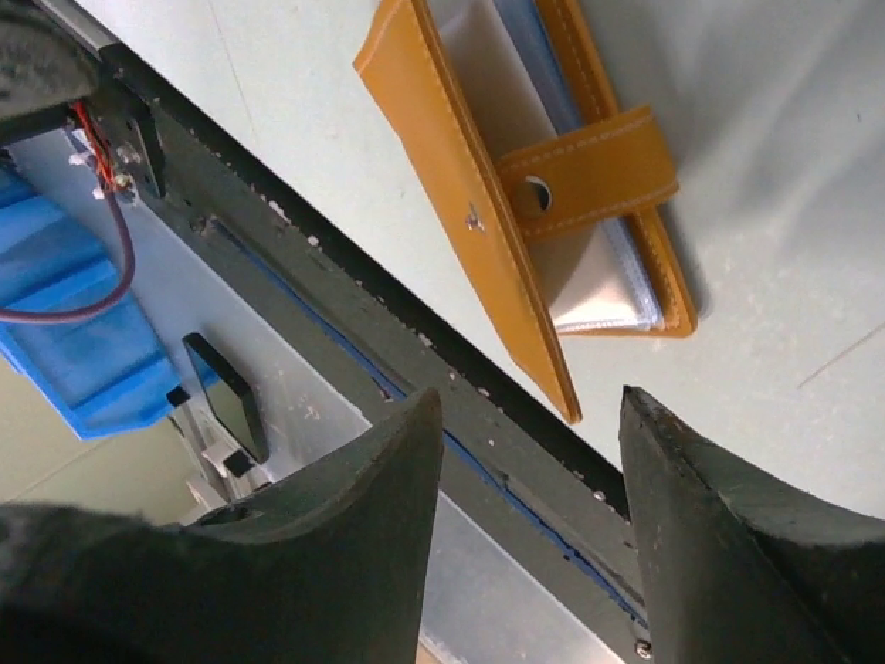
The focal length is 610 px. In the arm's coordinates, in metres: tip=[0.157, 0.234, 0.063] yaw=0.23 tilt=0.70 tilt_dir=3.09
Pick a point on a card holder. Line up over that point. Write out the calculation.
Card holder: pixel (604, 166)
Spot straight below the gripper: (547, 381)
Error right in the picture: about -0.003 m
Error up in the picture: about 0.049 m
Picture right, in the arm's axes = (cos(yaw), sin(yaw)) = (cos(0.23), sin(0.23)) = (0.974, 0.228)
Picture up, in the arm's axes = (-sin(yaw), cos(yaw)) = (-0.228, 0.974)
Move = error right * picture right + error up * picture up = -0.003 * (0.974, 0.228) + 0.049 * (-0.228, 0.974) = (-0.014, 0.047) m
Target = tip + move = (0.157, 0.234) + (-0.014, 0.047) = (0.143, 0.281) m
Distance to move = sqrt((-0.014)^2 + 0.047^2) = 0.049 m
Lined up before the move (within 0.02 m)? 0.049 >= 0.02, so no
